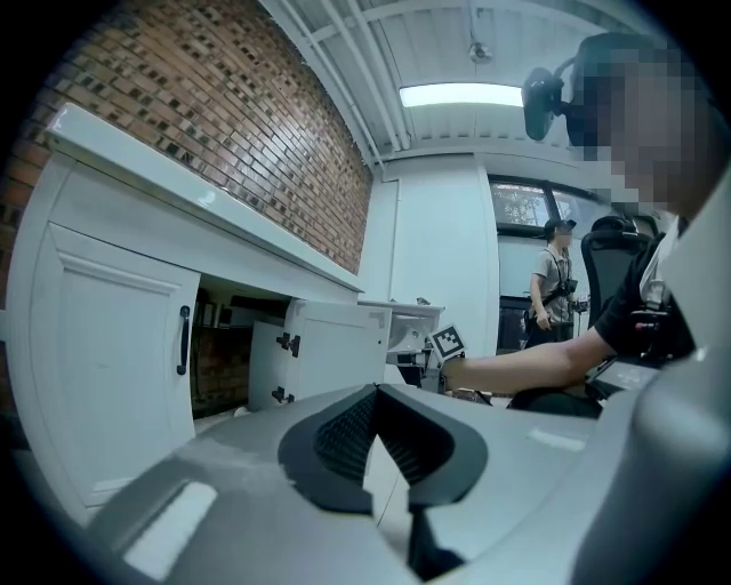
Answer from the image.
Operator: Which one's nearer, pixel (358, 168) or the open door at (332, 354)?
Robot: The open door at (332, 354).
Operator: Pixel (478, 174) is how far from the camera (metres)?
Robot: About 1.47 m.
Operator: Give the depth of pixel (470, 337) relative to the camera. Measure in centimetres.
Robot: About 122 cm.
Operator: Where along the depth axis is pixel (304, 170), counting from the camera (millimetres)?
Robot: About 956 mm.
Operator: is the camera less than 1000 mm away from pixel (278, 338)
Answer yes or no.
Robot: Yes.
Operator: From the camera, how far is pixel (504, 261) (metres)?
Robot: About 1.46 m.
